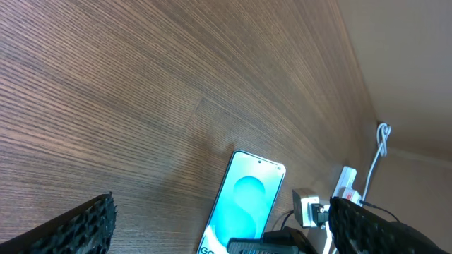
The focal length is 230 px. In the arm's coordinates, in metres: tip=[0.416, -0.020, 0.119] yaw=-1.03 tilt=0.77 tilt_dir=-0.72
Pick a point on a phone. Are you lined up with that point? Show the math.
Phone: at (253, 178)
Going straight down, the gripper lands at: (116, 138)
Error right in the image ≈ 0.155 m
Error up in the image ≈ -0.080 m
Image right, in the arm's axes = (cos(yaw), sin(yaw)) = (cos(-1.03), sin(-1.03)) = (0.515, -0.857)
Image up, in the arm's axes = (-sin(yaw), cos(yaw)) = (0.857, 0.515)
Move = error right · image right + error up · image up = 0.155 · (0.515, -0.857) + (-0.080) · (0.857, 0.515) = (0.011, -0.174) m
New position = tip + move = (0.416, -0.020) + (0.011, -0.174) = (0.427, -0.194) m
Distance to move = √(0.011² + (-0.174)²) = 0.174 m
Lined up (within 0.02 m)? 0.174 ≥ 0.02, so no
